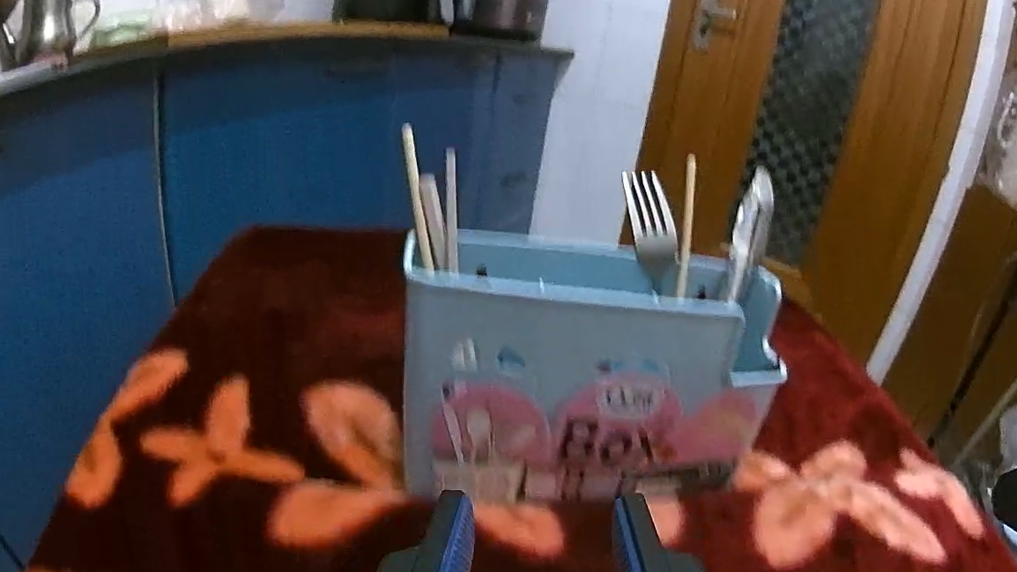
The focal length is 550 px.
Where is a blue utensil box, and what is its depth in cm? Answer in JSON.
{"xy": [552, 377], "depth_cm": 22.9}
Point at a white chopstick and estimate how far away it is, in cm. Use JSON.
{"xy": [410, 146], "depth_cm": 23.3}
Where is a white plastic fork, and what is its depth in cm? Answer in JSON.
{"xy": [649, 214], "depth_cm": 27.5}
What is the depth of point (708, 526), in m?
0.265
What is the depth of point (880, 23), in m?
1.045
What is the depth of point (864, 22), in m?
1.069
